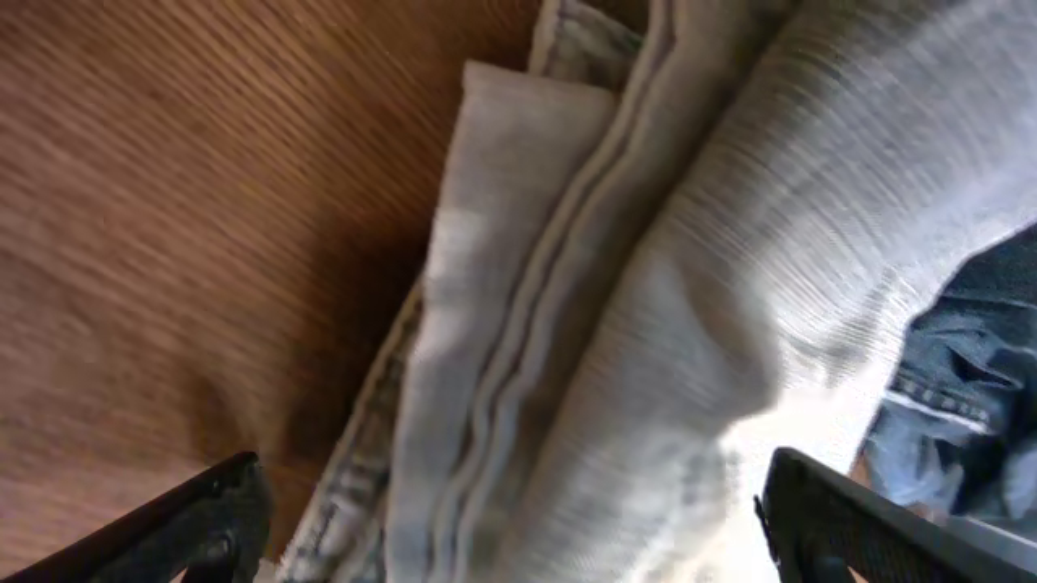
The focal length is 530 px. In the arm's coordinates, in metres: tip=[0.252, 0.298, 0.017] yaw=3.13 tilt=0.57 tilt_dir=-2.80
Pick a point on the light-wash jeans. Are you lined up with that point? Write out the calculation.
Light-wash jeans: pixel (681, 292)
Going straight down, the gripper lands at: (517, 479)
Offset right in the picture ≈ 0.022 m
Offset up in the picture ≈ 0.036 m
Picture right, in the arm's axes = (cos(yaw), sin(yaw)) = (cos(3.13), sin(3.13)) = (-1.000, 0.012)
Picture up, in the arm's axes = (-sin(yaw), cos(yaw)) = (-0.012, -1.000)
Move = offset right × picture right + offset up × picture up = 0.022 × (-1.000, 0.012) + 0.036 × (-0.012, -1.000) = (-0.022, -0.036) m
Goal = tip + move = (0.252, 0.298) + (-0.022, -0.036) = (0.230, 0.262) m
Length of the move = √((-0.022)² + (-0.036)²) = 0.042 m
Lined up (within 0.02 m)? 0.042 ≥ 0.02, so no
